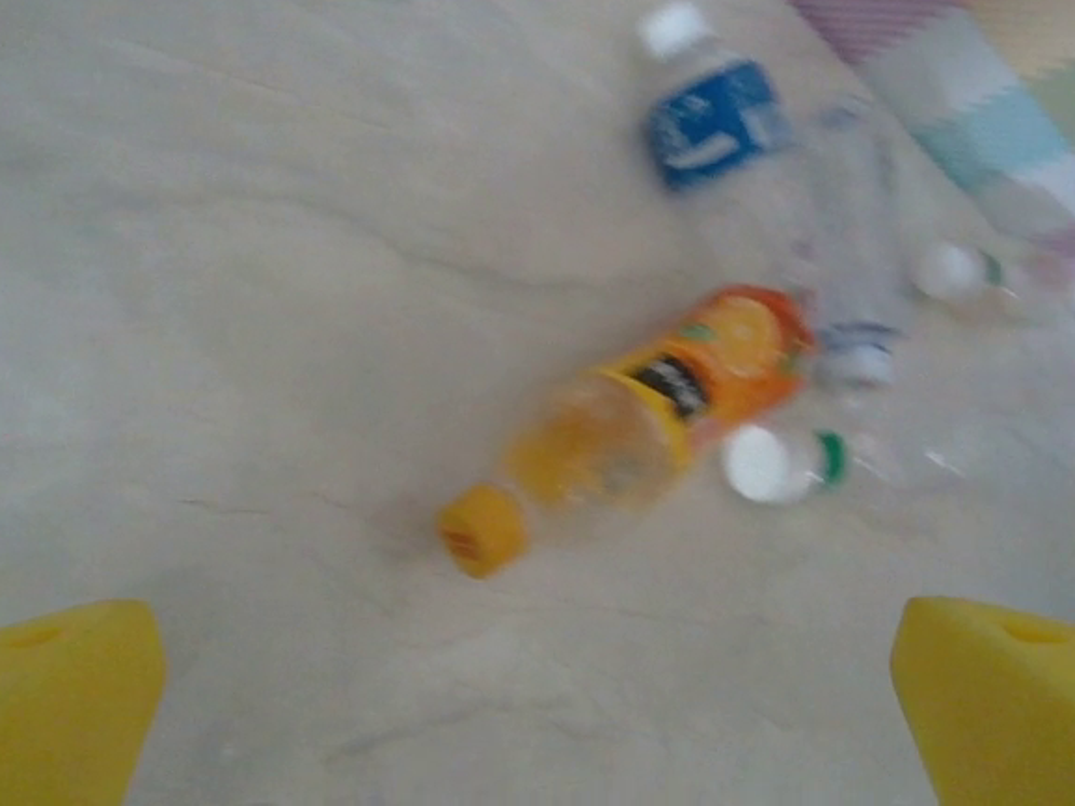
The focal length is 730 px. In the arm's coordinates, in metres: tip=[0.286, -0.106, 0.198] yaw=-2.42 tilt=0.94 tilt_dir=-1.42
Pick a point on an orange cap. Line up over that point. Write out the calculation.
Orange cap: pixel (483, 531)
Where the gripper would land: (188, 605)
Error right in the image ≈ 0.081 m
Error up in the image ≈ 0.024 m
Image right, in the arm's axes = (cos(yaw), sin(yaw)) = (cos(-2.42), sin(-2.42)) = (-0.751, -0.661)
Image up, in the arm's axes = (-sin(yaw), cos(yaw)) = (0.661, -0.751)
Move = error right × image right + error up × image up = 0.081 × (-0.751, -0.661) + 0.024 × (0.661, -0.751) = (-0.045, -0.072) m
Target = tip + move = (0.286, -0.106) + (-0.045, -0.072) = (0.241, -0.178) m
Length of the move = √((-0.045)² + (-0.072)²) = 0.085 m
Lined up before the move (within 0.02 m)? 0.085 ≥ 0.02, so no
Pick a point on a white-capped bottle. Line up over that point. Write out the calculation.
White-capped bottle: pixel (783, 466)
Where the gripper would land: (188, 605)
Error right in the image ≈ 0.245 m
Error up in the image ≈ 0.059 m
Image right, in the arm's axes = (cos(yaw), sin(yaw)) = (cos(-2.42), sin(-2.42)) = (-0.751, -0.661)
Image up, in the arm's axes = (-sin(yaw), cos(yaw)) = (0.661, -0.751)
Move = error right × image right + error up × image up = 0.245 × (-0.751, -0.661) + 0.059 × (0.661, -0.751) = (-0.145, -0.206) m
Target = tip + move = (0.286, -0.106) + (-0.145, -0.206) = (0.141, -0.312) m
Length of the move = √((-0.145)² + (-0.206)²) = 0.252 m
Lined up before the move (within 0.02 m)? 0.252 ≥ 0.02, so no
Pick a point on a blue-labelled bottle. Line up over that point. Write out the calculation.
Blue-labelled bottle: pixel (718, 118)
Where the gripper would land: (188, 605)
Error right in the image ≈ 0.204 m
Error up in the image ≈ 0.226 m
Image right, in the arm's axes = (cos(yaw), sin(yaw)) = (cos(-2.42), sin(-2.42)) = (-0.751, -0.661)
Image up, in the arm's axes = (-sin(yaw), cos(yaw)) = (0.661, -0.751)
Move = error right × image right + error up × image up = 0.204 × (-0.751, -0.661) + 0.226 × (0.661, -0.751) = (-0.004, -0.305) m
Target = tip + move = (0.286, -0.106) + (-0.004, -0.305) = (0.282, -0.411) m
Length of the move = √((-0.004)² + (-0.305)²) = 0.305 m
Lined up before the move (within 0.02 m)? 0.305 ≥ 0.02, so no
